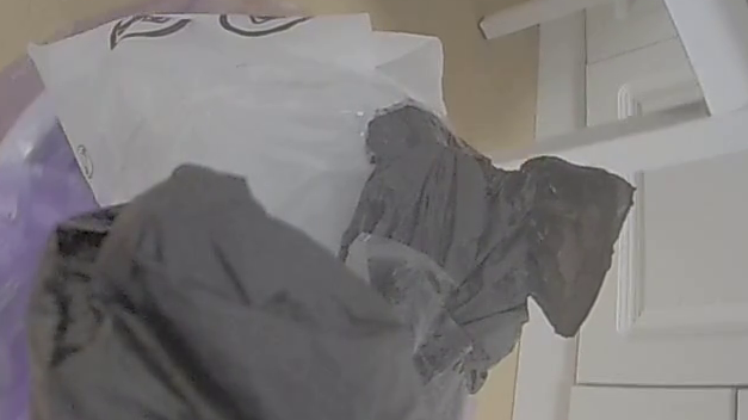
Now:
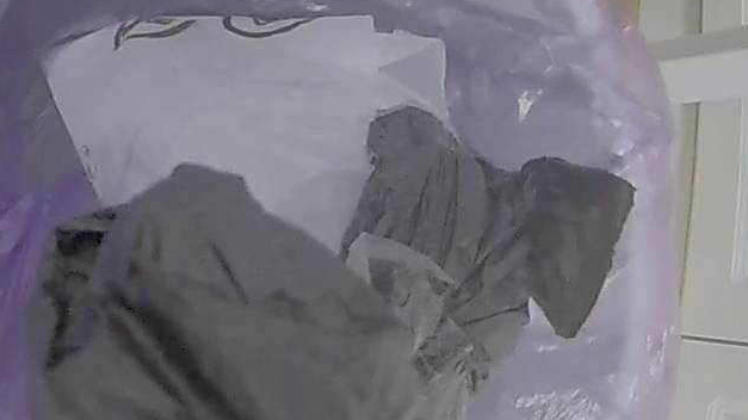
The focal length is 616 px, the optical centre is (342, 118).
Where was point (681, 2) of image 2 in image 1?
[570, 101]
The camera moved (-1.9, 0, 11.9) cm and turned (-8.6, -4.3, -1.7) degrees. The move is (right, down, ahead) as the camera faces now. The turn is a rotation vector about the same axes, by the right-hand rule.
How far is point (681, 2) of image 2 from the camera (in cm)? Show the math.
Match in image 1: (570, 101)
Lens distortion: too large to triangulate
Depth: about 62.7 cm
